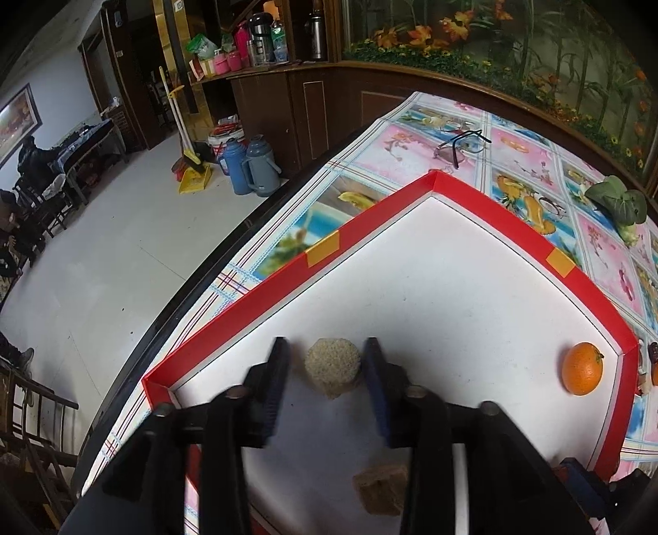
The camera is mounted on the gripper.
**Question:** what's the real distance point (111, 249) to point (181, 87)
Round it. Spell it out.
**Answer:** one hundred twenty-four centimetres

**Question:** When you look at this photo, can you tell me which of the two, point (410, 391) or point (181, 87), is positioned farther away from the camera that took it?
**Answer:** point (181, 87)

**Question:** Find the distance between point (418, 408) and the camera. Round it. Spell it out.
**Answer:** seven centimetres

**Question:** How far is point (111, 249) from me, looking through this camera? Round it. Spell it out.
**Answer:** one hundred thirty-six centimetres

